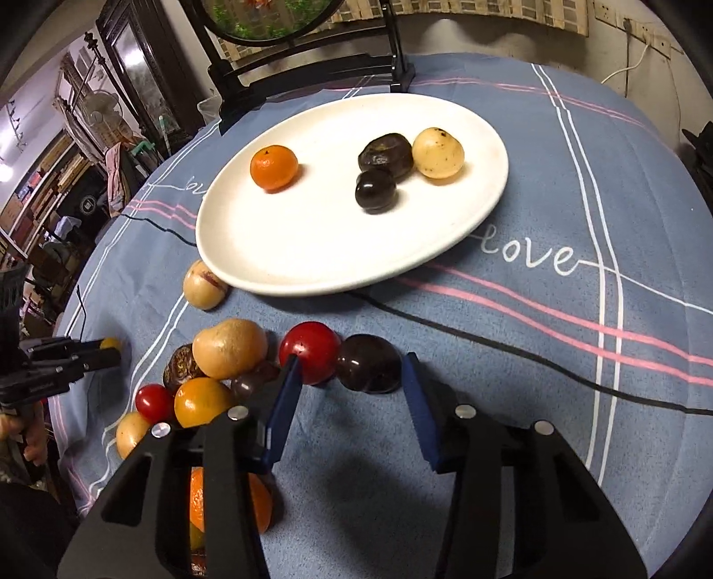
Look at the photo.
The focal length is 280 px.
Operator: If I drew a straight line from the spot at [409, 423] to the spot at [426, 346], how long would it be?
A) 0.07 m B) 0.04 m
Robot: B)
Operator: Could you work out the distance between the spot at [533, 128] and the spot at [481, 495]?
A) 0.30 m B) 0.14 m
Robot: A)
Operator: How far is the spot at [465, 214] located from the spot at [549, 406]?
A) 0.22 m B) 0.06 m C) 0.42 m D) 0.11 m
Robot: D)
Operator: How much distance separates the camera from the spot at [409, 423]?
A) 0.56 m B) 0.26 m C) 0.12 m D) 0.05 m
Robot: C)
Operator: How much distance separates the camera from the spot at [426, 346]?
A) 0.13 m B) 0.07 m
Robot: A)
Operator: what depth is the spot at [465, 214] at
A) 0.10 m B) 0.07 m C) 0.05 m D) 0.14 m
Robot: D)
Operator: For this photo, is the spot at [465, 260] or the spot at [481, 495] closer to the camera?
A) the spot at [465, 260] B) the spot at [481, 495]
Robot: B)
Operator: Which sits closer to the camera, the spot at [549, 406] or the spot at [533, 128], in this frame?
A) the spot at [549, 406] B) the spot at [533, 128]
Robot: A)
